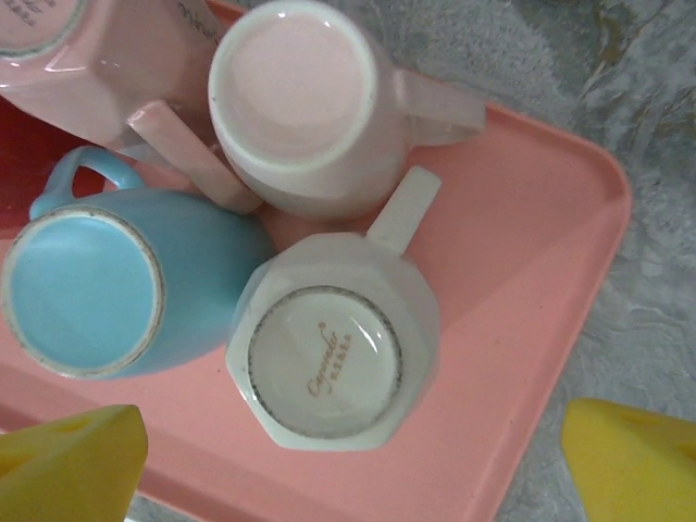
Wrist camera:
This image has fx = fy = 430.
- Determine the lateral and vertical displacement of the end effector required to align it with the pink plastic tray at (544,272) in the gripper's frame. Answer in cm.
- Right by 10.3 centimeters, then down by 2.9 centimeters.
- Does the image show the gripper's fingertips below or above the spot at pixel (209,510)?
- Above.
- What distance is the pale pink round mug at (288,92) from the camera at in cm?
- 13.1 centimeters.
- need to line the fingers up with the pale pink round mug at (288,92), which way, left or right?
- Left.
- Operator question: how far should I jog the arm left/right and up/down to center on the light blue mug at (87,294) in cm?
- Left by 8.7 centimeters, then up by 0.3 centimeters.
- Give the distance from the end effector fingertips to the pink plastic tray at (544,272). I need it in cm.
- 16.9 centimeters.
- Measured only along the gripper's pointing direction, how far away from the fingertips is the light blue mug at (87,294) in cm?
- 5.2 centimeters.
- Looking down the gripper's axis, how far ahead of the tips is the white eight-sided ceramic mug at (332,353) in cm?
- 3.4 centimeters.
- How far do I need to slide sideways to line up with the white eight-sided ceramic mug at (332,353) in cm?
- Left by 0.6 centimeters.
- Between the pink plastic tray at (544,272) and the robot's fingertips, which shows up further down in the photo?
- The robot's fingertips.
